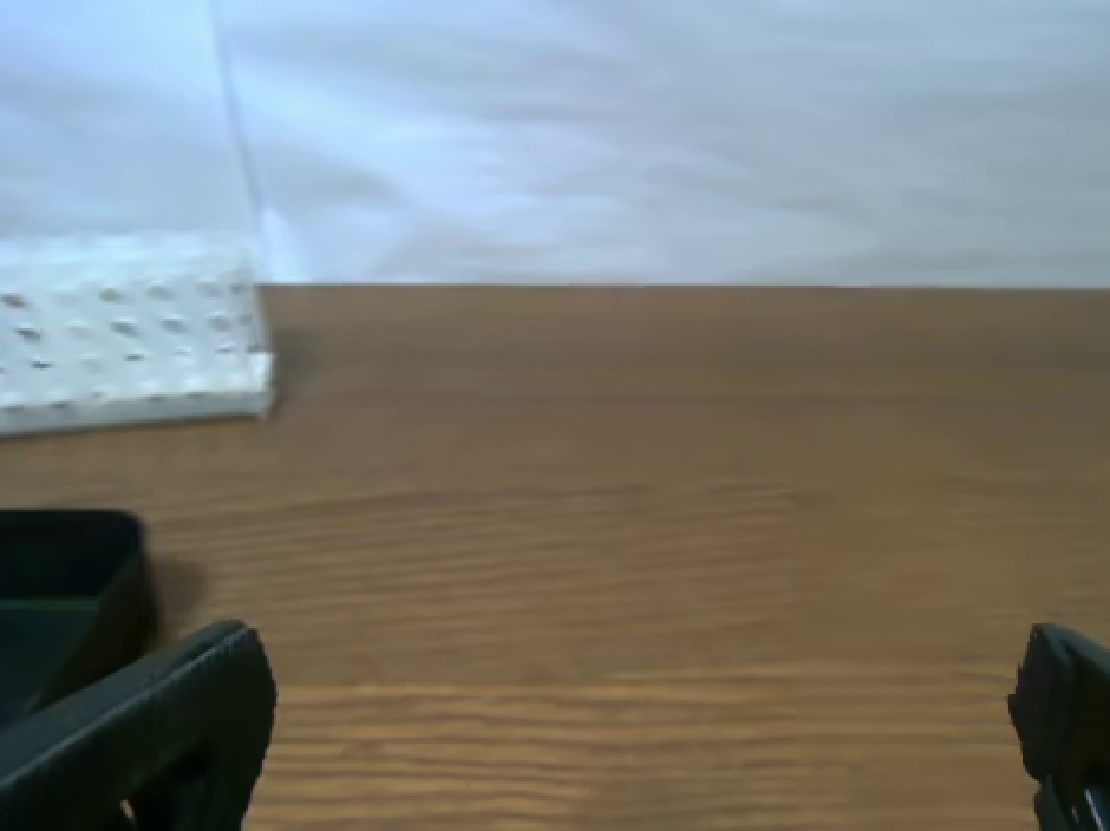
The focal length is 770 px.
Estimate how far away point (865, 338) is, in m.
0.55
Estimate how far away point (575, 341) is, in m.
0.53
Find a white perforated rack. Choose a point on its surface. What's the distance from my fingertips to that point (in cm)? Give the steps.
Where the fingertips would meet: pixel (648, 662), depth ≈ 9.8 cm
White perforated rack: pixel (90, 331), depth ≈ 39.4 cm
Forward = object depth − fingertip depth = 39.4 − 9.8 = 29.6 cm
Right of the fingertips ≈ -28.6 cm
Down from the fingertips ≈ -8.1 cm
Distance = √(forward² + right² + down²) = √(29.6² + (-28.6)² + (-8.1)²) = 41.9 cm
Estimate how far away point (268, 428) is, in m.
0.43
